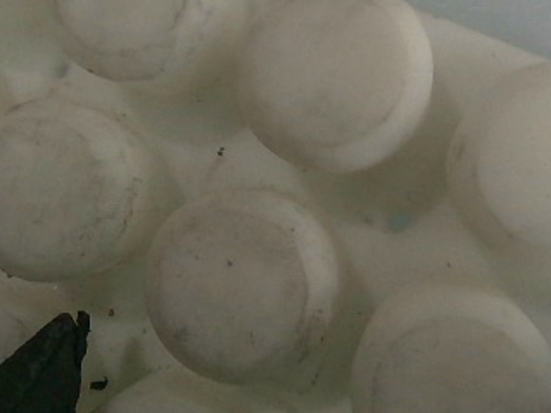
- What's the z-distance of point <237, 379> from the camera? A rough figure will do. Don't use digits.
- nine centimetres
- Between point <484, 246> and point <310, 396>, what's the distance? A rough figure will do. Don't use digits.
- three centimetres
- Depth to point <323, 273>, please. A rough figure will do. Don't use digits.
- nine centimetres
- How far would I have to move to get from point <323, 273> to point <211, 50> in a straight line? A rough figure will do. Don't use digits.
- three centimetres
